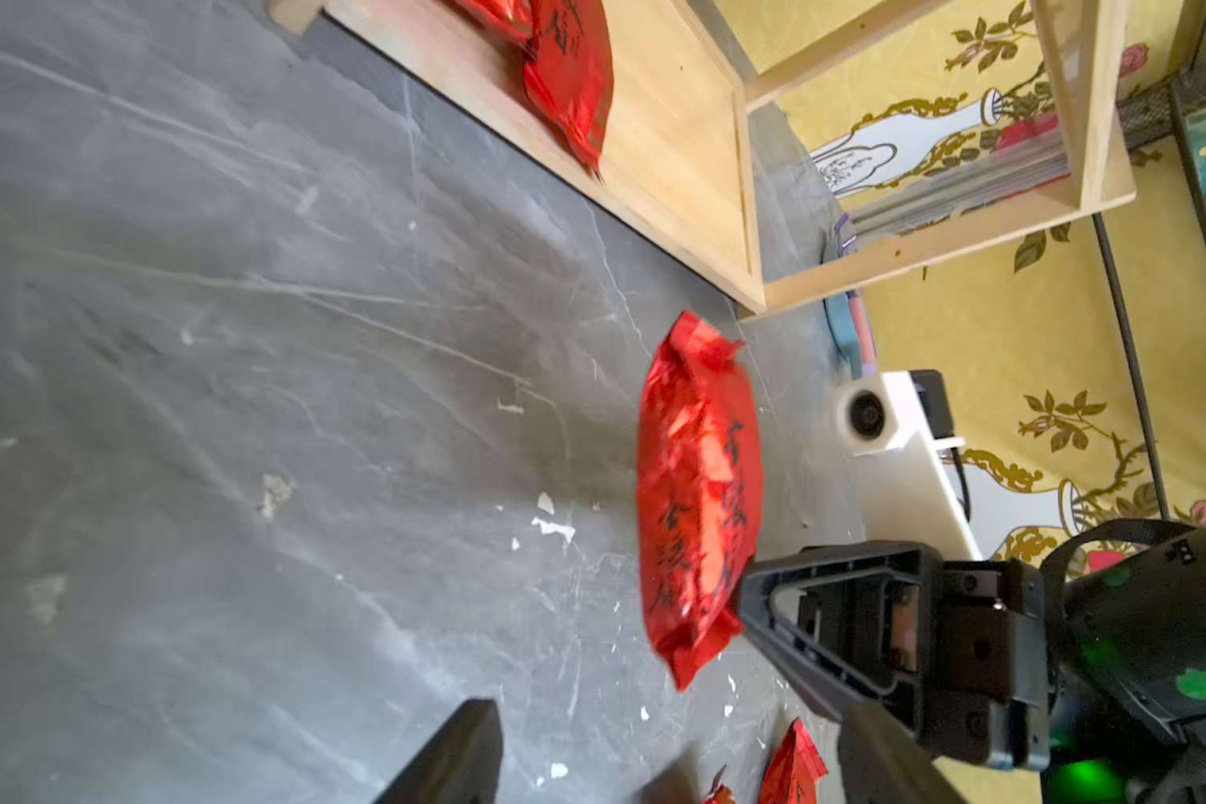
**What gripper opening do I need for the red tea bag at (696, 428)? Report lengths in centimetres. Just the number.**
3.8

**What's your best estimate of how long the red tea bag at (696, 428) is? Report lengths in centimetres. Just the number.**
9.3

